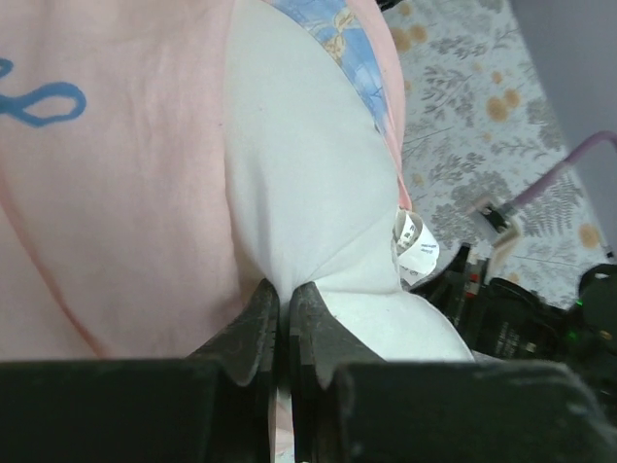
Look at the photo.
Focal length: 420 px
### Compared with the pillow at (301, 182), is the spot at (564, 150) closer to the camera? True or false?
false

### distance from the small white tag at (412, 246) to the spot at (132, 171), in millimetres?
174 millimeters

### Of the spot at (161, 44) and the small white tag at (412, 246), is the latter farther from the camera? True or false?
true

